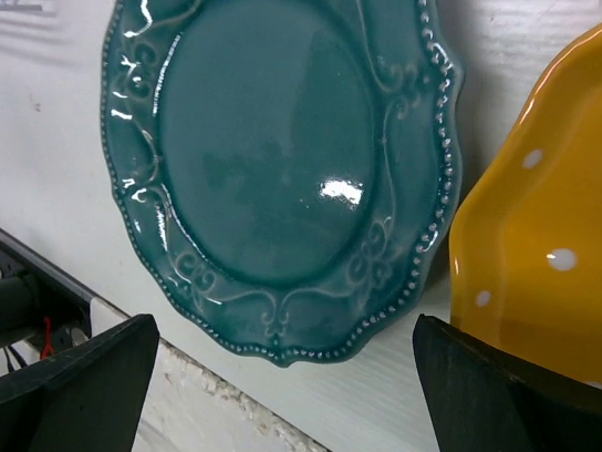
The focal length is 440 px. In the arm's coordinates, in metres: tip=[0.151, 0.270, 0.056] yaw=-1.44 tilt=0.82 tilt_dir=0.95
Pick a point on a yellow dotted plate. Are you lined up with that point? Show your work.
Yellow dotted plate: at (563, 222)
Where the gripper would land if lowered vertically: (345, 288)
Offset right in the picture: about 0.070 m
Offset up in the picture: about 0.036 m
Picture right, in the arm's axes = (cos(yaw), sin(yaw)) = (cos(-1.44), sin(-1.44)) = (0.130, -0.991)
Picture up, in the arm's axes = (-sin(yaw), cos(yaw)) = (0.991, 0.130)
Move = offset right * picture right + offset up * picture up = 0.070 * (0.130, -0.991) + 0.036 * (0.991, 0.130) = (0.045, -0.065) m
Goal = tip + move = (0.151, 0.270) + (0.045, -0.065) = (0.196, 0.205) m
Distance to move = sqrt(0.045^2 + (-0.065)^2) = 0.079 m
Lined up (within 0.02 m)? 0.079 >= 0.02, so no
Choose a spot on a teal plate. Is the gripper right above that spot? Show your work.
Teal plate: at (288, 166)
Where the gripper would land if lowered vertically: (345, 288)
Offset right in the picture: about -0.038 m
Offset up in the picture: about 0.045 m
Picture right, in the arm's axes = (cos(yaw), sin(yaw)) = (cos(-1.44), sin(-1.44)) = (0.130, -0.991)
Picture up, in the arm's axes = (-sin(yaw), cos(yaw)) = (0.991, 0.130)
Move = offset right * picture right + offset up * picture up = -0.038 * (0.130, -0.991) + 0.045 * (0.991, 0.130) = (0.040, 0.044) m
Goal = tip + move = (0.151, 0.270) + (0.040, 0.044) = (0.191, 0.314) m
Distance to move = sqrt(0.040^2 + 0.044^2) = 0.059 m
Lined up (within 0.02 m)? 0.059 >= 0.02, so no
